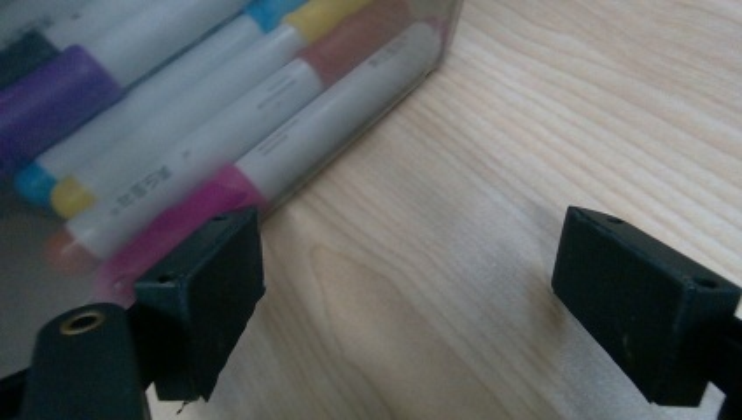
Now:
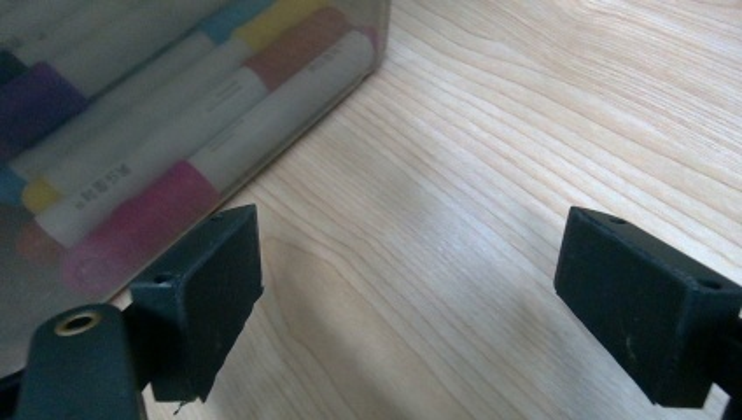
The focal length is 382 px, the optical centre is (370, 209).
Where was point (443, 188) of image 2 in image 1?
[512, 199]
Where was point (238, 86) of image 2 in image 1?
[291, 80]
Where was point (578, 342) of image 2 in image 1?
hidden
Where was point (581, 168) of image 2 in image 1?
[668, 183]
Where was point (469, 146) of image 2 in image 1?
[540, 152]
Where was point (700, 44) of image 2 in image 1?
out of view
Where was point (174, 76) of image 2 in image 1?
[220, 66]
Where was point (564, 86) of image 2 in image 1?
[644, 88]
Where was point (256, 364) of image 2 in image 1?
[312, 391]
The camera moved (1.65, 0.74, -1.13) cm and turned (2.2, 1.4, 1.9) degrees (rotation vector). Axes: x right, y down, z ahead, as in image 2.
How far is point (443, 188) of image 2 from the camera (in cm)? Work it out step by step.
Same point in image 1: (512, 199)
Lens distortion: small
Without the rotation = (512, 199) rotated by (-2.2, -1.4, -1.9) degrees = (501, 209)
Parallax in x = 501 - 443 = 58 px
Pixels from centre = 501 - 370 = 131 px
Depth = (focal length × move right - pixels from centre × move ahead) / parallax = (382 × 1.65 - 131 × (-1.13)) / 58 = (630.3 - (-148.03)) / 58 = 778.33 / 58 = 13.4 cm
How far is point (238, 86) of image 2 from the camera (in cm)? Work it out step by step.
Same point in image 1: (291, 80)
Lens distortion: small
Without the rotation = (291, 80) rotated by (-2.2, -1.4, -1.9) degrees = (278, 98)
Parallax in x = 278 - 238 = 40 px
Pixels from centre = 278 - 370 = -92 px
Depth = (focal length × move right - pixels from centre × move ahead) / parallax = (382 × 1.65 - (-92) × (-1.13)) / 40 = (630.3 - 103.96) / 40 = 526.34 / 40 = 13.2 cm
